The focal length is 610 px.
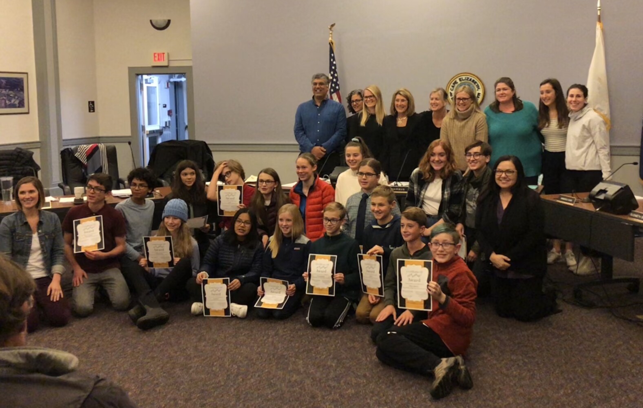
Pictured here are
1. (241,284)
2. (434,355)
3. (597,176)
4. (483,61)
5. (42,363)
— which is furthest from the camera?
(483,61)

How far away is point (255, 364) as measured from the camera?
3346 millimetres

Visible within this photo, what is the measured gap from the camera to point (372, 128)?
5.50 m

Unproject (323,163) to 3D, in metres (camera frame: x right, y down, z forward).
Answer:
(0.02, -0.39, 5.82)

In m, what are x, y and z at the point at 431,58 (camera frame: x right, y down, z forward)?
(1.29, -1.70, 7.10)

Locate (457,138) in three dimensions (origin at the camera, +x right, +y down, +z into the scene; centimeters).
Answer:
(109, -52, 488)

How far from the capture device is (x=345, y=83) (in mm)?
7512

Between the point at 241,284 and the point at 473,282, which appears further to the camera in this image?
the point at 241,284

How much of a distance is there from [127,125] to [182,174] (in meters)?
5.21

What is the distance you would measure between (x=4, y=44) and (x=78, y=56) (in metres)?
1.37

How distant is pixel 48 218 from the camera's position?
411 centimetres

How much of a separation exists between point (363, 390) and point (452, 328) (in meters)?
0.61

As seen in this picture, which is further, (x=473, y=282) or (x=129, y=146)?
(x=129, y=146)

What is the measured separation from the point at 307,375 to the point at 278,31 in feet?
18.2

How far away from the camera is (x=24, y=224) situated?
405 centimetres

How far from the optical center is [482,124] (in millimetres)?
4848

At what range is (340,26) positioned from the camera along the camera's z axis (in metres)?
7.45

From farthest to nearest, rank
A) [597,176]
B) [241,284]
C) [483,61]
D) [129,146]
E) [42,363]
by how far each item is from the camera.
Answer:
[129,146] → [483,61] → [597,176] → [241,284] → [42,363]

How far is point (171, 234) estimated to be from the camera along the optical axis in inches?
176

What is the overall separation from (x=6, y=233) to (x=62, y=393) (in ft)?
10.8

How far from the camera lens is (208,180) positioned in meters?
6.93

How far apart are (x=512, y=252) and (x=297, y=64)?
452 cm
